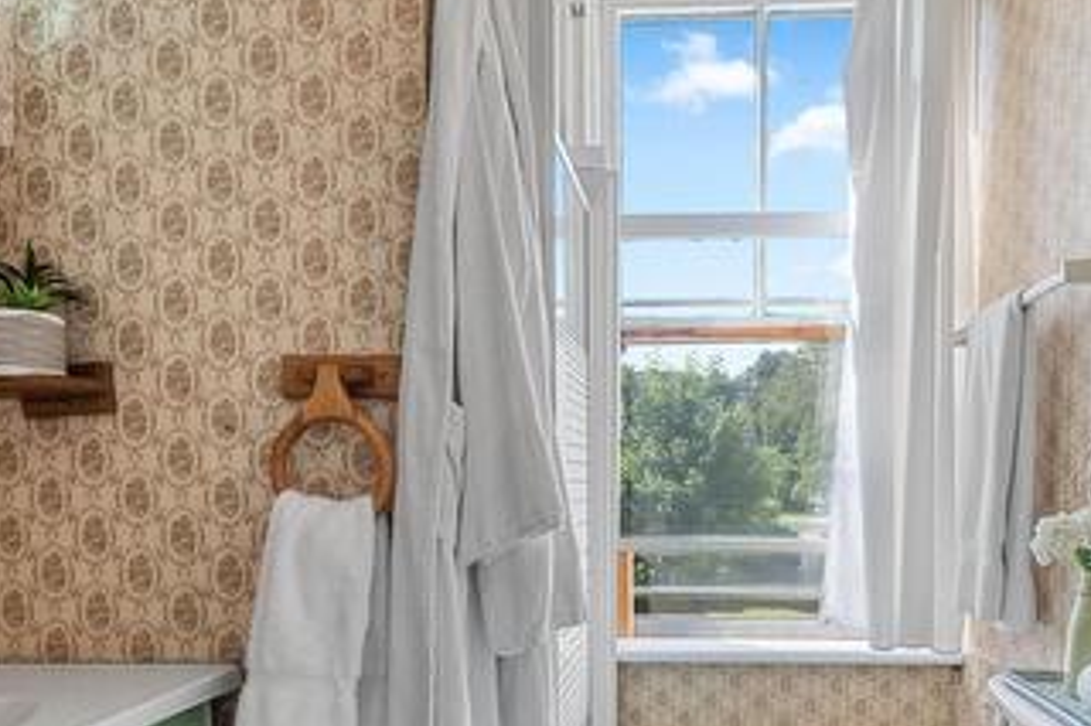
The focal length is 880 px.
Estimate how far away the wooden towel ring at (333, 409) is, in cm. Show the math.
Edges: (379, 355), (380, 512)
Actual size: about 24.2 cm
Size in the image = sqrt((380 - 379)^2 + (512 - 355)^2) = 157 px
Depth = focal length * actual size / size in the image = 880 * 24.2 / 157 = 135.6 cm
